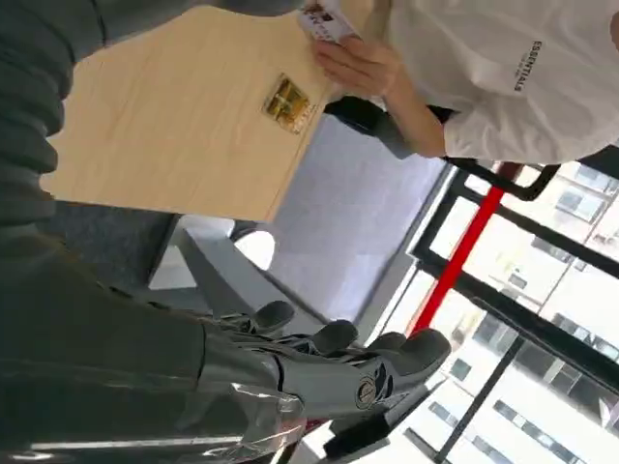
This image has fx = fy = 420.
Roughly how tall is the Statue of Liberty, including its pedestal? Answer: It is about 93 metres tall from the ground to the tip of the torch.
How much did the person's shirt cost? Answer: Can't tell from the photo.
How much distance lies between the spot at pixel 280,174 and the card @ 323,19, point to point in centimeters? A rough figure will do. Just the number. Answer: 22
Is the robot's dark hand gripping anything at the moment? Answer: No, it doesn't appear to be holding anything.
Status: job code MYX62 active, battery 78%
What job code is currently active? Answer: MYX62
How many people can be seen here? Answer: One person is partly in view.
how far away is the spot at pixel 205,134 from the camera in this shot
Give it in centimeters. A rough figure will do. Just the number. Answer: 51
I'd like the distance from the camera to the spot at pixel 236,144. Give it in centimeters. A rough figure will do. Just the number. Answer: 55
Which has the larger distance to the camera, the card @ 323,19 or the spot at pixel 605,166? Answer: spot at pixel 605,166
